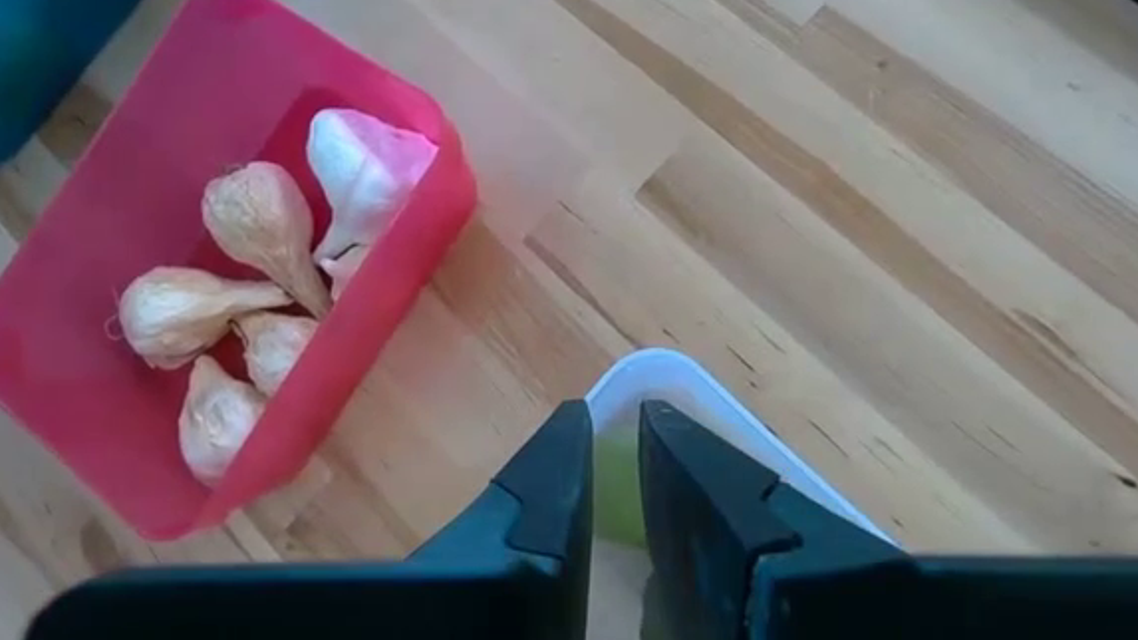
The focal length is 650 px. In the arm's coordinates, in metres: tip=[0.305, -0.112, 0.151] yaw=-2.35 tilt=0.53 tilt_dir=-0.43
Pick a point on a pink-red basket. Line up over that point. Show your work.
Pink-red basket: at (54, 336)
Where the gripper would land: (667, 414)
Gap right in the picture ≈ -0.250 m
Gap up in the picture ≈ 0.031 m
Picture right, in the arm's axes = (cos(yaw), sin(yaw)) = (cos(-2.35), sin(-2.35)) = (-0.703, -0.711)
Picture up, in the arm's axes = (-sin(yaw), cos(yaw)) = (0.711, -0.703)
Move = gap right · picture right + gap up · picture up = -0.250 · (-0.703, -0.711) + 0.031 · (0.711, -0.703) = (0.198, 0.156) m
Target = tip + move = (0.305, -0.112) + (0.198, 0.156) = (0.503, 0.044) m
Length of the move = √(0.198² + 0.156²) = 0.252 m
Lined up already (within 0.02 m)? 0.252 ≥ 0.02, so no
